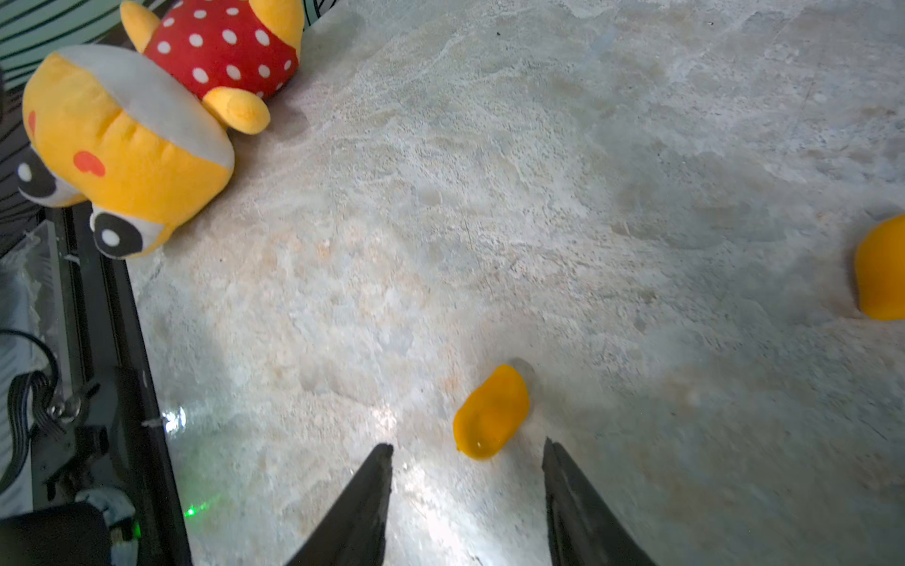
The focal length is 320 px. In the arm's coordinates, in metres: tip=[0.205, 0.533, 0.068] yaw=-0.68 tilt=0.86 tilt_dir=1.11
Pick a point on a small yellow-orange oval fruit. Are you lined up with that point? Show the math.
Small yellow-orange oval fruit: at (488, 419)
Where the gripper would land if it went straight down: (484, 448)
Gap right in the picture ≈ 0.003 m
Gap up in the picture ≈ 0.010 m
Picture right, in the arm's axes = (cos(yaw), sin(yaw)) = (cos(-0.68), sin(-0.68)) = (0.778, -0.629)
Picture up, in the arm's axes = (-sin(yaw), cos(yaw)) = (0.629, 0.778)
Move = gap right × picture right + gap up × picture up = 0.003 × (0.778, -0.629) + 0.010 × (0.629, 0.778) = (0.009, 0.006) m
Goal = tip + move = (0.205, 0.533) + (0.009, 0.006) = (0.214, 0.539) m
Length of the move = √(0.009² + 0.006²) = 0.011 m
Lined up (within 0.02 m)? 0.011 < 0.02, so yes
